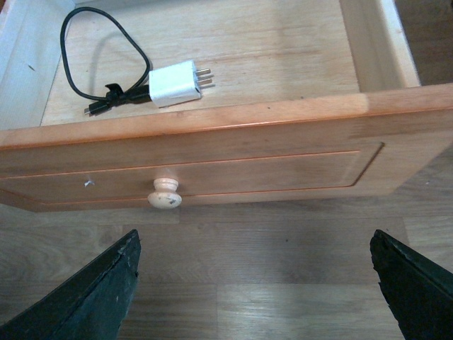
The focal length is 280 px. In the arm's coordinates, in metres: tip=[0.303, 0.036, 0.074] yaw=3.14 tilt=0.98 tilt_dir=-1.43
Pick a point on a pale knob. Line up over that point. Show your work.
Pale knob: pixel (164, 198)
Where the gripper would land: (281, 292)
Gap right in the picture ≈ -0.070 m
Gap up in the picture ≈ 0.048 m
Picture right, in the arm's axes = (cos(yaw), sin(yaw)) = (cos(3.14), sin(3.14)) = (-1.000, 0.002)
Picture up, in the arm's axes = (-sin(yaw), cos(yaw)) = (-0.002, -1.000)
Move = gap right × picture right + gap up × picture up = -0.070 × (-1.000, 0.002) + 0.048 × (-0.002, -1.000) = (0.070, -0.048) m
Goal = tip + move = (0.303, 0.036) + (0.070, -0.048) = (0.373, -0.012) m
Length of the move = √(0.070² + (-0.048)²) = 0.085 m
Lined up before moving (within 0.02 m)? 0.085 ≥ 0.02, so no
